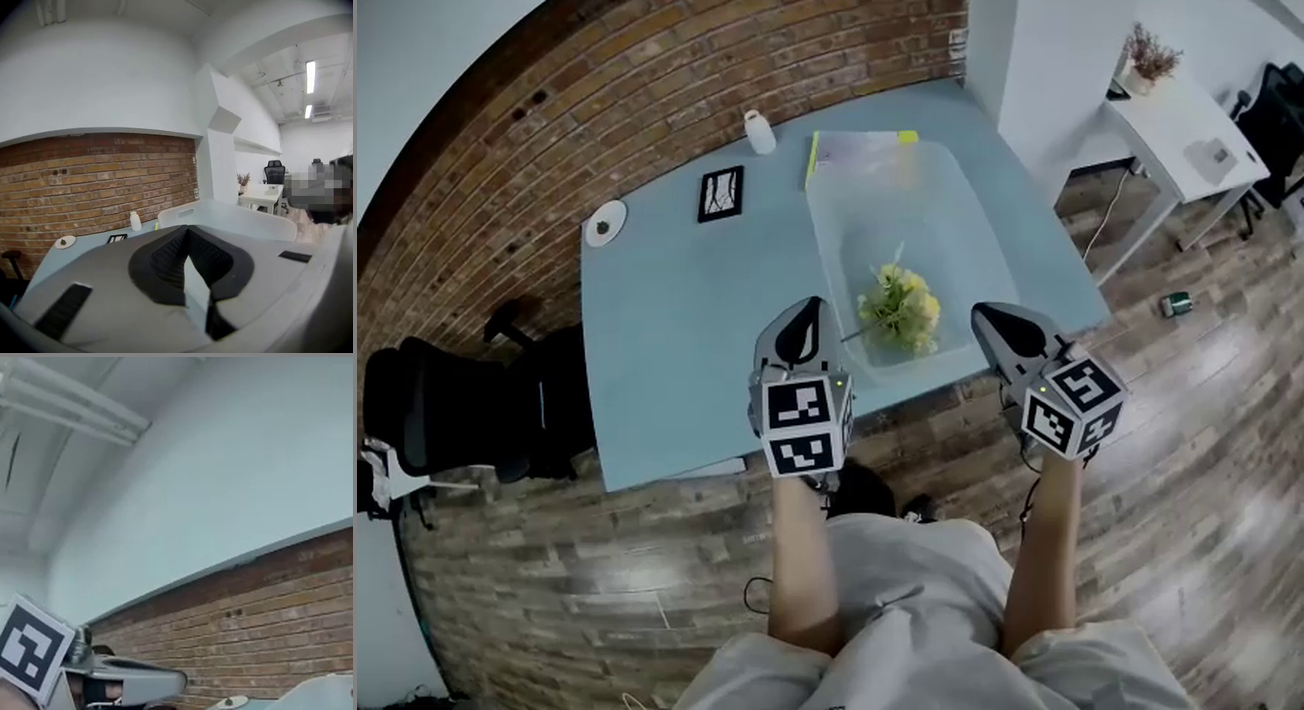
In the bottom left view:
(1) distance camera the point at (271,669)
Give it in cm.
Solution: 77.5
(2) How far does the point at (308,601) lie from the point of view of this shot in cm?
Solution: 72.7
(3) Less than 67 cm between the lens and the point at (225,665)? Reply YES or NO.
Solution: NO.
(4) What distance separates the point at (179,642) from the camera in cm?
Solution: 130.4
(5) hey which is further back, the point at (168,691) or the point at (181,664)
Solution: point at (181,664)
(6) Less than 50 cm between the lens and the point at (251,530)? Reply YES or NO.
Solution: NO.
